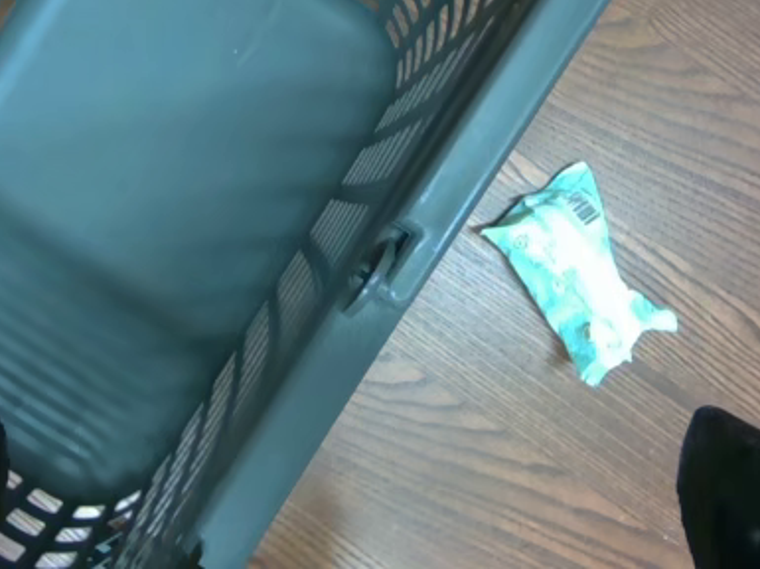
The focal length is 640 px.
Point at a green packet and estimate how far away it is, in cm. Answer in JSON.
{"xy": [549, 234], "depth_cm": 43.8}
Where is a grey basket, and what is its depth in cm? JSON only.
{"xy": [216, 56], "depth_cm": 41.8}
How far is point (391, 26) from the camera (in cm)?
40.5
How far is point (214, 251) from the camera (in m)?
0.417
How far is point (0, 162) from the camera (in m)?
0.417
